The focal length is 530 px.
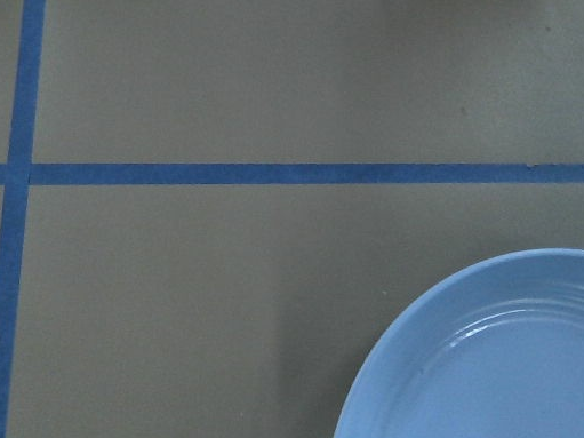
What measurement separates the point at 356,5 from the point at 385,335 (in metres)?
0.169

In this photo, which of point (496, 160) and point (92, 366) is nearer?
point (92, 366)

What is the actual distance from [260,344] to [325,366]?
0.029 meters

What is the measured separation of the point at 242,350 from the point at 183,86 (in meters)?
0.124

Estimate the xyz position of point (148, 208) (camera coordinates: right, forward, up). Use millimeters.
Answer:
(-63, 230, 4)

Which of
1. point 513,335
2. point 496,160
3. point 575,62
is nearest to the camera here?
point 513,335

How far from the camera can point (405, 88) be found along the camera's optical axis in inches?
10.33

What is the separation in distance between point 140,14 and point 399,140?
0.138 metres

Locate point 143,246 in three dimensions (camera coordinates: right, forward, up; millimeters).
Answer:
(-63, 226, -12)

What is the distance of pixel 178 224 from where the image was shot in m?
0.230

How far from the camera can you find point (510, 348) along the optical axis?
0.224 m

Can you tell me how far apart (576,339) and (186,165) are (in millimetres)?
185

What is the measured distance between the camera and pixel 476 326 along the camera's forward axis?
22.3 centimetres

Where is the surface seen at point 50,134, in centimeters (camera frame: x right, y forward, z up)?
(-10.7, 23.4, 3.8)

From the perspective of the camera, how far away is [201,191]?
0.235 m

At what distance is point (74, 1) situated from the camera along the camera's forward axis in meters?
0.254

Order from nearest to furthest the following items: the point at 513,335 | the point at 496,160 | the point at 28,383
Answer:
1. the point at 28,383
2. the point at 513,335
3. the point at 496,160

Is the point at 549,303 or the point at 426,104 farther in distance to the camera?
the point at 426,104

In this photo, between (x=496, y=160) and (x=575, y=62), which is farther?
(x=575, y=62)

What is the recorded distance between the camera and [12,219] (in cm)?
22.2

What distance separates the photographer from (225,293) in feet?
0.736

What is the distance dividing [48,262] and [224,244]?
73 millimetres

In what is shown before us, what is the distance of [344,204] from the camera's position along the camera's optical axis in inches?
9.53
